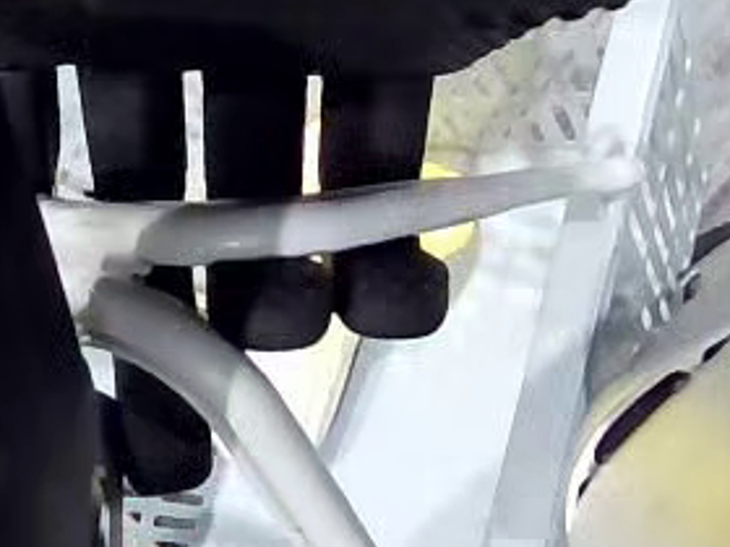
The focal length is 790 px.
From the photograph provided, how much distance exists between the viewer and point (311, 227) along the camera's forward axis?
0.341 ft

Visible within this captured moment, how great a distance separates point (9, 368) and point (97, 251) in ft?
0.131

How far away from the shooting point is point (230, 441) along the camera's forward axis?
0.107 meters

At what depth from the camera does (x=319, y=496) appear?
11.8cm

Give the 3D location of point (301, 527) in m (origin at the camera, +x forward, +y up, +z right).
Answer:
(0.124, -0.038, -0.010)

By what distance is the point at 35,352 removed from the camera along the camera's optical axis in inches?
2.36

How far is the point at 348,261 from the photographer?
12.8 centimetres

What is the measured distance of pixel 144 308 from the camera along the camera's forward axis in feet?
0.313

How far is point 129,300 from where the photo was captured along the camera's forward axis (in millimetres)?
95

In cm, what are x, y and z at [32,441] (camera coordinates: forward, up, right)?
(6.1, -1.3, -2.6)

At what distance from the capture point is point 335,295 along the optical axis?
4.99 inches

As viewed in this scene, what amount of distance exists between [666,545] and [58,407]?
0.077 meters

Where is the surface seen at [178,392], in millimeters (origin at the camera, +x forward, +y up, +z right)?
(102, -15, -24)

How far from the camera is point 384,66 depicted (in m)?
0.086

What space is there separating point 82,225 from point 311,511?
0.055 meters
